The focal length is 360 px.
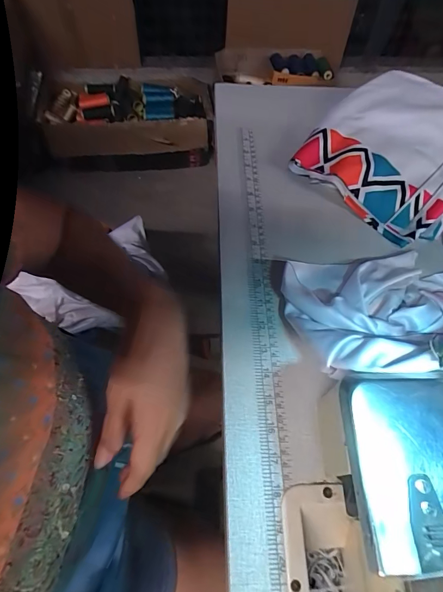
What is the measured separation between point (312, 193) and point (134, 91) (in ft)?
4.059

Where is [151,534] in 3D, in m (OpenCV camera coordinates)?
(-0.094, 0.320, 0.488)

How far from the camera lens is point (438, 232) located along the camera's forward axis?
44.1cm

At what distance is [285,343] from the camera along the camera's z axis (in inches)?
14.84

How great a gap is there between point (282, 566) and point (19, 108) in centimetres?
149.4

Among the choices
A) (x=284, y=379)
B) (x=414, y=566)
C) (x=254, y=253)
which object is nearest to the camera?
(x=414, y=566)

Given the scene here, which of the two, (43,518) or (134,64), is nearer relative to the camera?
(43,518)

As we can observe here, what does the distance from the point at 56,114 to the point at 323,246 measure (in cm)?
130.5

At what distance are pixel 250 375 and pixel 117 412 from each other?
0.444 feet

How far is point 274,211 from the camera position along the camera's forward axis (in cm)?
45.9

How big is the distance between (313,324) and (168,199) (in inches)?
50.00

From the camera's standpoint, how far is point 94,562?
1.305 feet

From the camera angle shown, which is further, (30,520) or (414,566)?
(30,520)

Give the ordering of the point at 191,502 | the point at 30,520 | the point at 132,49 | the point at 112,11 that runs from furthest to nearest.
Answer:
the point at 132,49
the point at 112,11
the point at 191,502
the point at 30,520

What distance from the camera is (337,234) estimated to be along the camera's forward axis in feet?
1.444

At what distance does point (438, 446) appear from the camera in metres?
0.235

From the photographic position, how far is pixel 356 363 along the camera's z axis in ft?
0.949

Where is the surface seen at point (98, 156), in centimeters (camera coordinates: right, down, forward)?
(-46.9, -53.2, 138.6)

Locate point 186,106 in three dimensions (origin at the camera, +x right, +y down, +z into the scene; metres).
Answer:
(-0.142, -0.777, 1.489)

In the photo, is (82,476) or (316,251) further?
(316,251)

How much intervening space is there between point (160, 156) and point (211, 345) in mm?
797

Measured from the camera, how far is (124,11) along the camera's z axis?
1.236 metres

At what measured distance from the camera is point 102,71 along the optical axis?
1.401 m
